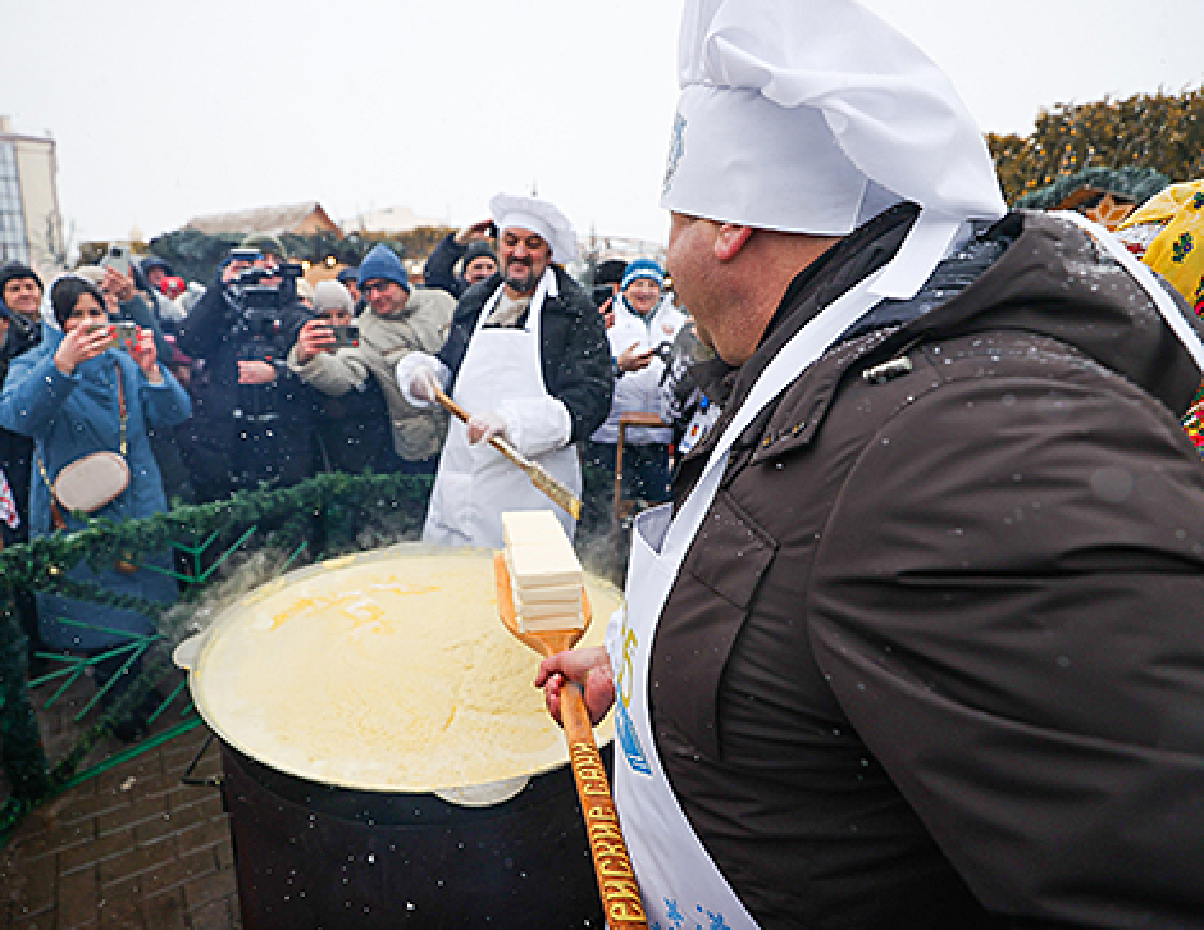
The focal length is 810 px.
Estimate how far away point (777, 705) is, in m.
0.941
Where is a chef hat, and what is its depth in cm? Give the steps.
Location: (536, 221)
Opposite edges: (495, 198), (575, 244)
Size in the image = √((575 − 495)² + (244 − 198)²) = 92 px
Physical size ≈ 30.5 cm
Distance = focal length × physical size / size in the image = 810 × 30.5 / 92 = 268.5 cm
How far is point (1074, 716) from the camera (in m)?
0.810
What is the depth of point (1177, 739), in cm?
79.7
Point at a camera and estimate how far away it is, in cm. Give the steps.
Location: (265, 295)
Opposite edges: (247, 326), (285, 262)
Size in the image = √((285 − 247)² + (326 − 262)²) = 74 px
Physical size ≈ 28.5 cm
Distance = focal length × physical size / size in the image = 810 × 28.5 / 74 = 312.0 cm
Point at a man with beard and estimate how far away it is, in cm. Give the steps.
Location: (513, 377)
Opposite edges: (480, 544), (549, 203)
Size in the image = √((549 − 480)² + (544 − 203)²) = 348 px
Physical size ≈ 116.5 cm
Distance = focal length × physical size / size in the image = 810 × 116.5 / 348 = 271.2 cm
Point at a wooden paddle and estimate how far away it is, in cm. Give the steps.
Location: (523, 465)
Opposite edges: (436, 390), (580, 513)
Size in the image = √((580 − 436)² + (513 − 390)²) = 189 px
Physical size ≈ 58.0 cm
Distance = focal length × physical size / size in the image = 810 × 58.0 / 189 = 248.6 cm
